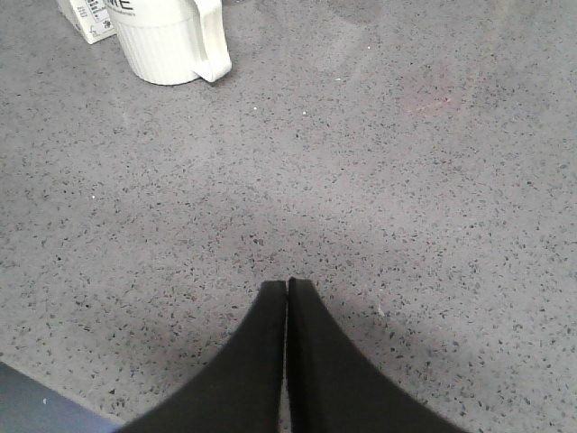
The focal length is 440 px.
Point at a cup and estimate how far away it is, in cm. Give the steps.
Pixel: (173, 42)
Opposite edges: (120, 42), (225, 42)
Apparent size = 225 - 120 = 105 px
Physical size ~ 8.2 cm
Depth = focal length * physical size / apparent size = 440 * 8.2 / 105 = 34.4 cm
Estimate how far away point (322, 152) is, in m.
0.314
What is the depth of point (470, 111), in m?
0.332
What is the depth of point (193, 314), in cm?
25.0
